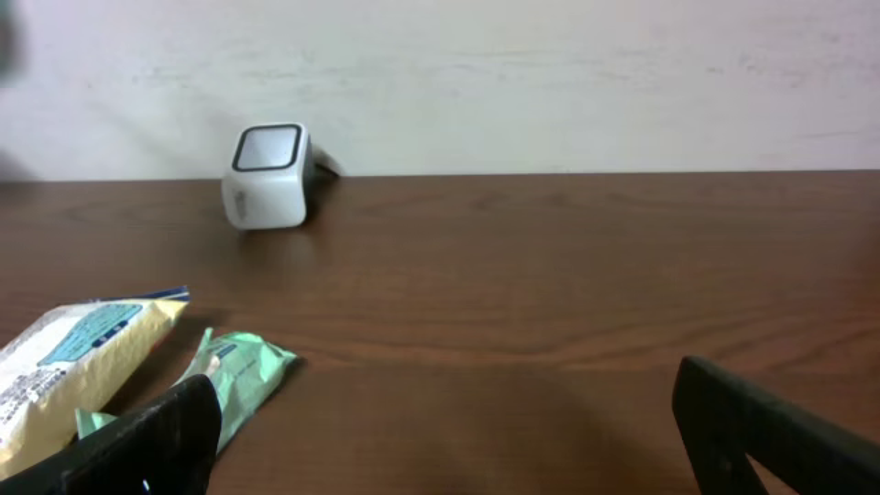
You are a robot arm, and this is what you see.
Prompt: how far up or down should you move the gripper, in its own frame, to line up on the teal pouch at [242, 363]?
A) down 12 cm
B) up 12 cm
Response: A) down 12 cm

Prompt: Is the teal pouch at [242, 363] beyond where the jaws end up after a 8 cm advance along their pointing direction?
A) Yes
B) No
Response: A) Yes

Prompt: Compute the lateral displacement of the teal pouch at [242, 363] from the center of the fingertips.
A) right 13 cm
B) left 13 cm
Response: B) left 13 cm

